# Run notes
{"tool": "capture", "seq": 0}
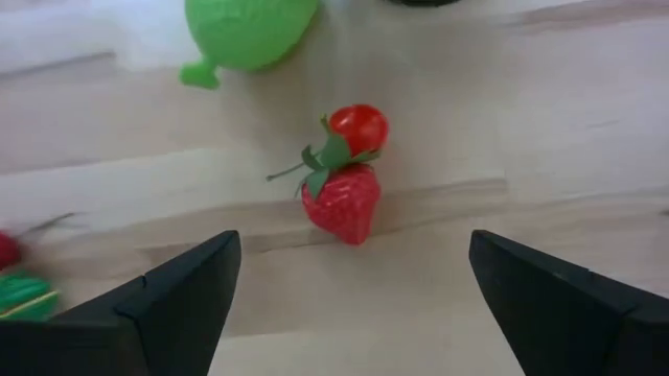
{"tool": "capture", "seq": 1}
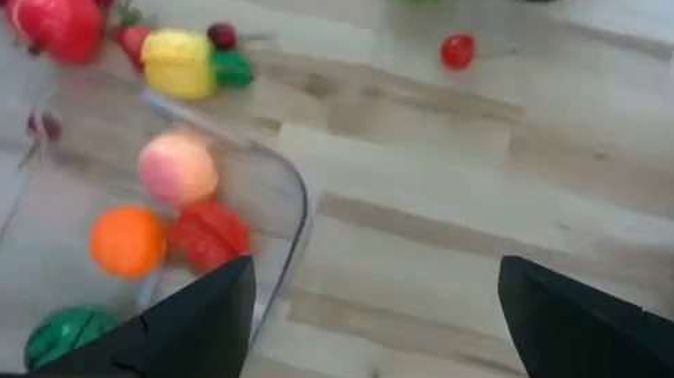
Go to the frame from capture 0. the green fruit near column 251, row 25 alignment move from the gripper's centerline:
left by 4.1 cm, up by 6.8 cm
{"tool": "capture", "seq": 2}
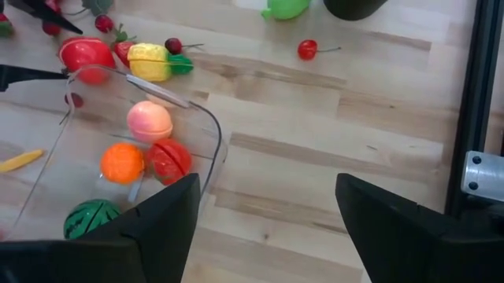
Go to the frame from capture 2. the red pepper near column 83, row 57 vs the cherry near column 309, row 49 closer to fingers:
the cherry
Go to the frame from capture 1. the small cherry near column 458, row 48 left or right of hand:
right
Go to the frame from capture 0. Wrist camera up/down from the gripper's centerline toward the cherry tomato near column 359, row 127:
up
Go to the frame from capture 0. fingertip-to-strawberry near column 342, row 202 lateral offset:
left by 0.7 cm
